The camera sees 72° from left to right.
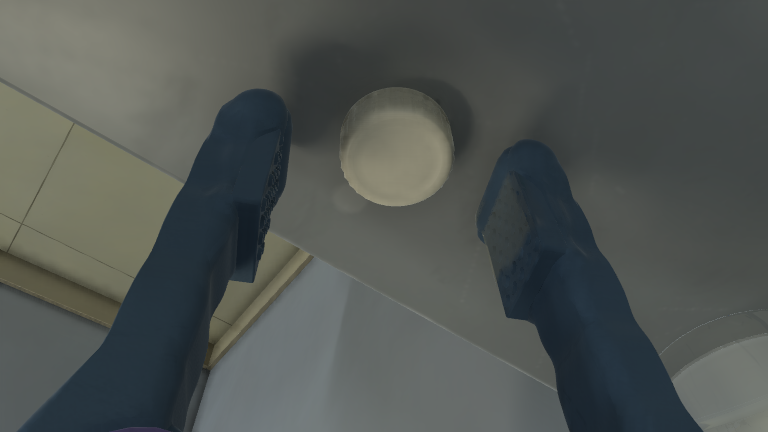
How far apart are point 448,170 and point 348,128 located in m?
0.03

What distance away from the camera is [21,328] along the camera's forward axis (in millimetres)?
1116

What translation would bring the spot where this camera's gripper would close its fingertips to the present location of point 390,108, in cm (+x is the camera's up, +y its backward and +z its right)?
(1.5, 0.4, 0.0)

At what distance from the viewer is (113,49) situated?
13.4 cm

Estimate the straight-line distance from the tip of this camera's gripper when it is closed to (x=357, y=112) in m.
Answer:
0.02

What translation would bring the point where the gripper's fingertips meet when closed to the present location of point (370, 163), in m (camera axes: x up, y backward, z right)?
(0.002, -0.004, -0.005)

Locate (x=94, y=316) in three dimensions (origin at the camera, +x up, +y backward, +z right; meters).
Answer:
(-0.234, -1.225, -0.675)

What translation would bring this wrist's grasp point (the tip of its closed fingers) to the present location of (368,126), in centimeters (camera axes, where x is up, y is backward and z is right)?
(1.1, 0.2, -0.6)

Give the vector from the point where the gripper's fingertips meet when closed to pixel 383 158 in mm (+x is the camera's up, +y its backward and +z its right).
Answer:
(3, -3, -2)

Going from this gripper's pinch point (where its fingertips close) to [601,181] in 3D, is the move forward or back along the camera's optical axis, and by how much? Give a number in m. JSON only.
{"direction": "forward", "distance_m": 0.024}

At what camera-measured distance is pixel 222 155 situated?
0.11m

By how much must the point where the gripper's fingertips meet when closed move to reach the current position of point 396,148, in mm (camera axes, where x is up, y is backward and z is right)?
(5, -2, 2)

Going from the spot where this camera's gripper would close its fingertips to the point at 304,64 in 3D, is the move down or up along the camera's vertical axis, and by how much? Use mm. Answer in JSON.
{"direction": "up", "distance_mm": 27}

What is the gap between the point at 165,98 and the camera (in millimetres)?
141

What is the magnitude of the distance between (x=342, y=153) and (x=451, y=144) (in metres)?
0.03

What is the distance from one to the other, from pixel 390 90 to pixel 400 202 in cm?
3.1

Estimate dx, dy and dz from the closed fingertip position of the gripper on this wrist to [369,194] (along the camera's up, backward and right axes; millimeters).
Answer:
(-6, -10, -6)

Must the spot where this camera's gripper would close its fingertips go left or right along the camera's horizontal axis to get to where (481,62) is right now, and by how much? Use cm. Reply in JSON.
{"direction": "right", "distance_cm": 2.4}

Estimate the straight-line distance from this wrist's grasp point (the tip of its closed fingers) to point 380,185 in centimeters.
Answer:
1.0

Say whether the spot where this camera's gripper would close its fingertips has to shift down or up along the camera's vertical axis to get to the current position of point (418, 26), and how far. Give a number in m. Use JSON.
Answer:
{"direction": "up", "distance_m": 0.035}
